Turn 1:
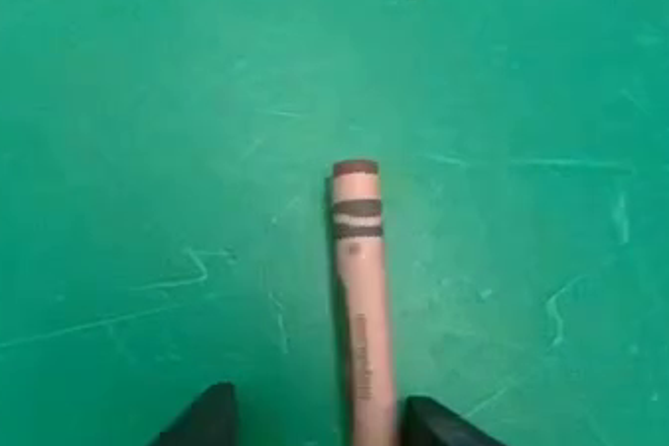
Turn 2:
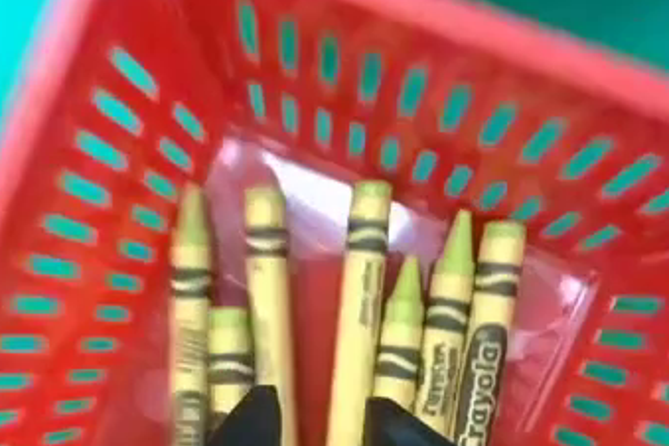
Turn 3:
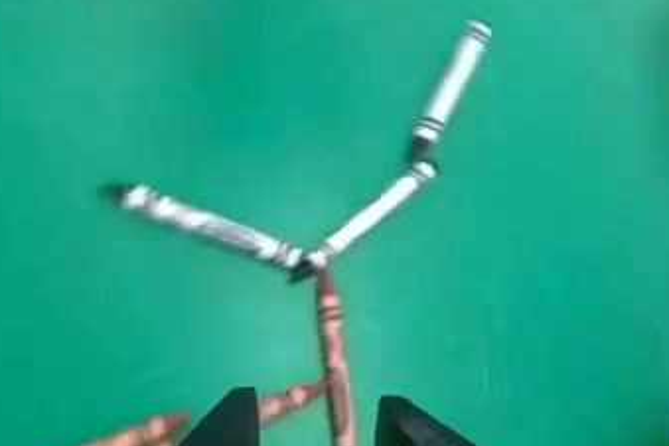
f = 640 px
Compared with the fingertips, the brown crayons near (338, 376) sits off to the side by 0.023 m to the right.
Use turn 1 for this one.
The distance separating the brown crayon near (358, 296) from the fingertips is 0.023 m.
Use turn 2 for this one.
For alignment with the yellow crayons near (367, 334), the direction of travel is right.
